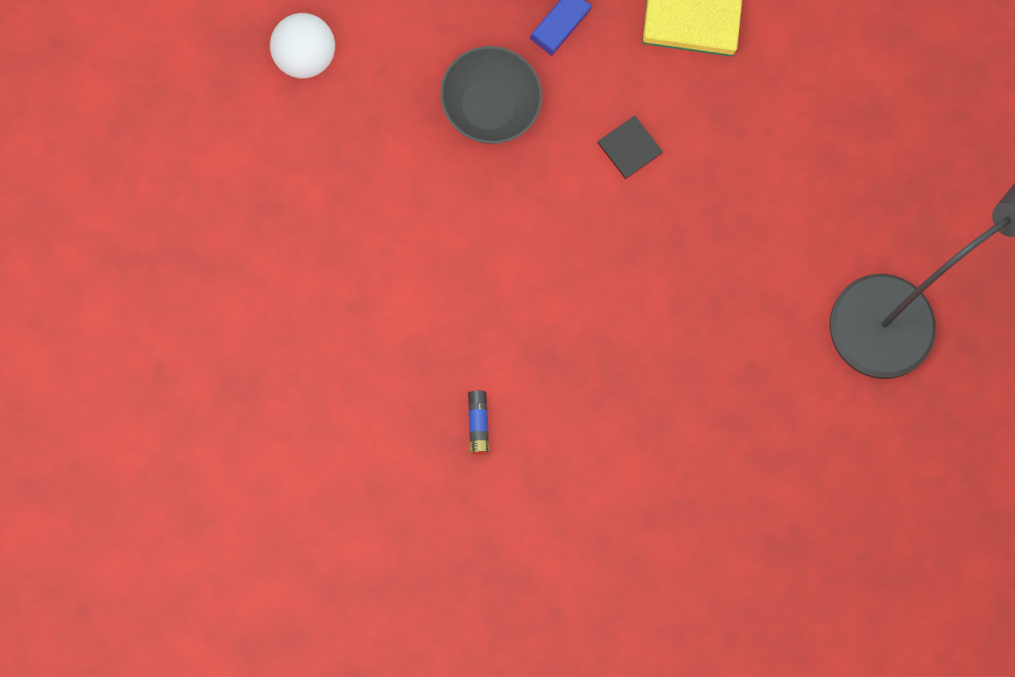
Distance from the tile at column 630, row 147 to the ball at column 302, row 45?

40 cm.

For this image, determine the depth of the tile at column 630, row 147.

330 cm.

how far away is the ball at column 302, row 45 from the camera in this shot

322 cm.

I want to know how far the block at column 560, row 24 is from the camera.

331 cm.

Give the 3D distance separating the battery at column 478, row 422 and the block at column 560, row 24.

48 cm.

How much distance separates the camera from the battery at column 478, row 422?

319 cm.

